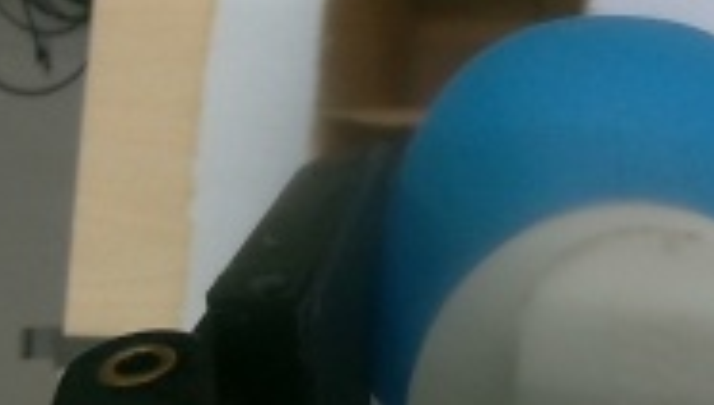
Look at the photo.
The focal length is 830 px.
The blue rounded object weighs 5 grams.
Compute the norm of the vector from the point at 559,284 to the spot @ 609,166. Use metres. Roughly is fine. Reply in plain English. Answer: A straight line from the point at 559,284 to the spot @ 609,166 would be 0.02 metres long.
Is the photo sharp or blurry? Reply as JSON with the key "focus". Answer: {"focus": "blurry"}
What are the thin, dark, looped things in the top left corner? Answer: They look like cables lying in a tangle.
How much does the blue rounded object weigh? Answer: The blue rounded object weighs 5 grams.
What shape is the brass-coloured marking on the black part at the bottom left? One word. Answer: Ring
